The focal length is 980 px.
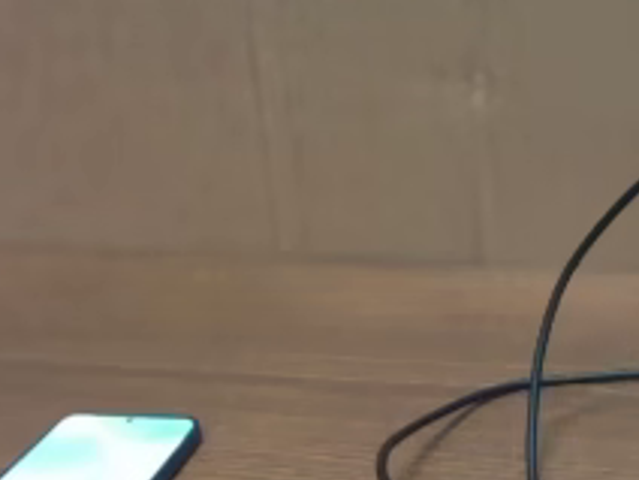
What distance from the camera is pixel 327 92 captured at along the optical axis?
65.5cm

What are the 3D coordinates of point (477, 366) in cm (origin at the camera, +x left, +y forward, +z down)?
(-8.5, 52.0, 6.8)

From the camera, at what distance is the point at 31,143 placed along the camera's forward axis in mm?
759

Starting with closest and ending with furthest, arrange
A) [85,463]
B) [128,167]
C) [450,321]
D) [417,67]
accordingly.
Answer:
[85,463] < [450,321] < [417,67] < [128,167]

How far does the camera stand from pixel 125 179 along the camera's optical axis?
738 mm

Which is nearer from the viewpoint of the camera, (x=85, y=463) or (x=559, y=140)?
(x=85, y=463)

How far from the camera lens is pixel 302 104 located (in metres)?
0.665

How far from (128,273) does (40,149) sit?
0.116 metres

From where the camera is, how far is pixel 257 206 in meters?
0.703

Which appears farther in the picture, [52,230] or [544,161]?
[52,230]

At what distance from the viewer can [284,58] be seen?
0.659 m

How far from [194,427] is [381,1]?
290mm

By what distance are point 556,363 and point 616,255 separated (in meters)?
0.131

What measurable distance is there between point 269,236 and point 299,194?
4.1 centimetres

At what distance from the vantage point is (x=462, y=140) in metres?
0.628

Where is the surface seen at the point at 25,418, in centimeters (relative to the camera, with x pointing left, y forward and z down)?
(14.8, 54.2, 9.3)

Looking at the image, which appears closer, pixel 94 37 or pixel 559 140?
pixel 559 140

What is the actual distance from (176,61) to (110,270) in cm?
15.3

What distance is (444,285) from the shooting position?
62.9 cm

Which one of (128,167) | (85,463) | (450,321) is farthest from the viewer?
(128,167)

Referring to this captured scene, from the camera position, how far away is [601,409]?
46.2 centimetres

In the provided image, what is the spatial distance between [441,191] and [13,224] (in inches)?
13.22

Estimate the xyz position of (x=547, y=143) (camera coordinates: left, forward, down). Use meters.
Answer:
(-0.143, 0.606, -0.061)
